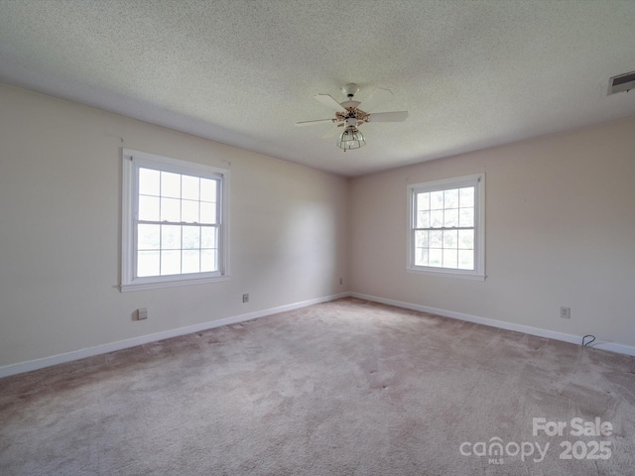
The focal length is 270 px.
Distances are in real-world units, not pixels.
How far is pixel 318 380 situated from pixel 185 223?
2.54 meters

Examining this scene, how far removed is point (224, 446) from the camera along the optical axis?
1.64 m

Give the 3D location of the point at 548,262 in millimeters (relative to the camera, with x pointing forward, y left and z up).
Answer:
(3506, -2957, -312)

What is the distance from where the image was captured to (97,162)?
2.92m

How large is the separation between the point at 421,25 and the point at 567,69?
1365mm

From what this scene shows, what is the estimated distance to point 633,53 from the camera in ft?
6.39

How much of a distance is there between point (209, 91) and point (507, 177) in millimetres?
3909

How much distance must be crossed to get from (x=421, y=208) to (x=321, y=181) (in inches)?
75.3

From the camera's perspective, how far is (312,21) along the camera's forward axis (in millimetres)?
1702

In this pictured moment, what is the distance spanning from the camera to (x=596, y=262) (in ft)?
10.5

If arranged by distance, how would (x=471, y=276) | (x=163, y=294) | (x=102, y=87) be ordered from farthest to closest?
1. (x=471, y=276)
2. (x=163, y=294)
3. (x=102, y=87)

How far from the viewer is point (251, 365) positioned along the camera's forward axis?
8.87 ft

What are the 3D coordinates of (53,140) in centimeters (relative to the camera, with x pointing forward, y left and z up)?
(267, 258, 95)

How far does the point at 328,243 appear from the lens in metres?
5.51

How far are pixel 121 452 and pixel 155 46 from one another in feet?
8.63

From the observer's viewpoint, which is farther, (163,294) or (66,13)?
(163,294)

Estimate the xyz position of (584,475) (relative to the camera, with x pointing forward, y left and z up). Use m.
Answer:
(1.45, -1.42, -1.26)

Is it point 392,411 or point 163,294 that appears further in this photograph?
point 163,294

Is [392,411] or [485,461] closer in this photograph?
[485,461]

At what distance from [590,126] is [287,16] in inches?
146

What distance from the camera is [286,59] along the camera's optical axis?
2.05 m

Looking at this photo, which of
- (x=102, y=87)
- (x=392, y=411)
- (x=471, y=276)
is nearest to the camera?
(x=392, y=411)

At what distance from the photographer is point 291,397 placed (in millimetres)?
2162
